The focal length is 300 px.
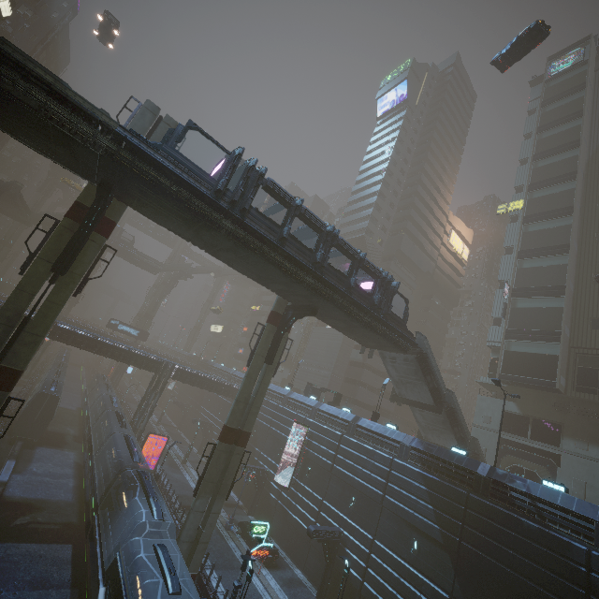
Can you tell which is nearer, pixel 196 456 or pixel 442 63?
pixel 196 456

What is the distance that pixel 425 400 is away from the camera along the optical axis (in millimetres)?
28344

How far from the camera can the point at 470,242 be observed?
244 feet

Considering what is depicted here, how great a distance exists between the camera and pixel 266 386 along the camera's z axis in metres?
23.1

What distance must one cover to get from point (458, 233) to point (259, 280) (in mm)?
67321

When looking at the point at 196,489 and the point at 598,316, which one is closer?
the point at 196,489

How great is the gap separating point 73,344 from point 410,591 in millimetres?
37706

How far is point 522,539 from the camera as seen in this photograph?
1728cm

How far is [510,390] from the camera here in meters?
39.1

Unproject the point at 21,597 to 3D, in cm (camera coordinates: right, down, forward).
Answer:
(-1506, 1617, 1625)

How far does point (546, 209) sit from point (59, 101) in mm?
54018

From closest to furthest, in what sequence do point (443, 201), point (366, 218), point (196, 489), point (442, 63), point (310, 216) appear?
point (310, 216), point (196, 489), point (366, 218), point (443, 201), point (442, 63)

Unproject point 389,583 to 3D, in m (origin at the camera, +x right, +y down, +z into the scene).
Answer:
(6.37, 20.04, 21.12)

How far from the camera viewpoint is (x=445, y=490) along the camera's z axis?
21.2m

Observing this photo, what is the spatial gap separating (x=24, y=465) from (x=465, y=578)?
37.9 metres

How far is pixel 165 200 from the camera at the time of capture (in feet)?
48.5

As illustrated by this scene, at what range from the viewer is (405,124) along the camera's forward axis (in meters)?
65.8

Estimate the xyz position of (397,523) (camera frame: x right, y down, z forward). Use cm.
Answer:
(741, 1699, 2270)

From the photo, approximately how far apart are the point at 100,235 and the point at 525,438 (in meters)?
45.7

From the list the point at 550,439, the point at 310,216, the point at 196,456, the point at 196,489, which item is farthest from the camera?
the point at 196,456

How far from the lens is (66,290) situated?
52.7ft

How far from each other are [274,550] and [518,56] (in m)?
48.9
